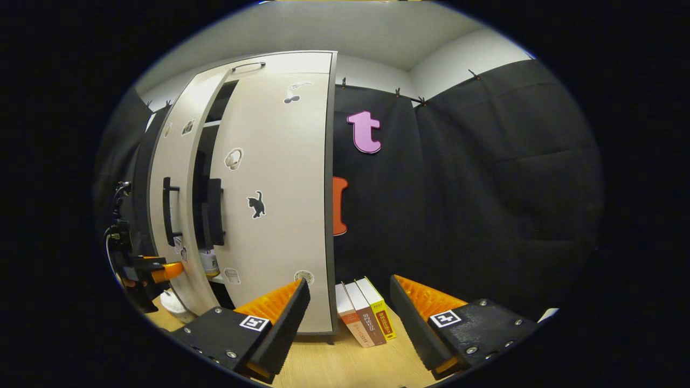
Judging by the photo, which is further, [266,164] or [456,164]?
[456,164]

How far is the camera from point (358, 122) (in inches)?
42.48

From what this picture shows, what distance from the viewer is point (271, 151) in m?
0.47

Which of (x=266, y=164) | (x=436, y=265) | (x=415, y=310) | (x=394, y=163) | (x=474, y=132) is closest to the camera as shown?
(x=415, y=310)

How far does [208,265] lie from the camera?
1.493ft

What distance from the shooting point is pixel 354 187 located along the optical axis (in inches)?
41.55

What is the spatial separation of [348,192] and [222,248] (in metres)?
0.77

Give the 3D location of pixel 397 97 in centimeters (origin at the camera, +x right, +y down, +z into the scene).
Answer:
(47.3, -106.3, 129.6)

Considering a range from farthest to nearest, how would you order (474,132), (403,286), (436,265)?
(436,265) → (474,132) → (403,286)

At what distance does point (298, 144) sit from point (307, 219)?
0.26 metres

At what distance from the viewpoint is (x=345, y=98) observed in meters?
1.10

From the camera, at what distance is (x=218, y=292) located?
478 millimetres

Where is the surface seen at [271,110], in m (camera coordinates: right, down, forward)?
(-0.251, -0.338, 0.475)

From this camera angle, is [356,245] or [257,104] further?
[356,245]

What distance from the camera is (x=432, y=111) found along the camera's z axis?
101.9cm

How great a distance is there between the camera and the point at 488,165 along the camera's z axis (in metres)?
0.63

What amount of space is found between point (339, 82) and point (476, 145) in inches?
54.97

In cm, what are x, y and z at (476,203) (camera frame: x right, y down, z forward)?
(66.5, 3.1, 69.4)

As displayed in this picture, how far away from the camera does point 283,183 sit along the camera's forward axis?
1.575ft

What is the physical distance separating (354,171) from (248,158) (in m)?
0.71

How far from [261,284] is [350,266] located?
0.66 metres

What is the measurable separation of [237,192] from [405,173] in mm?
1023
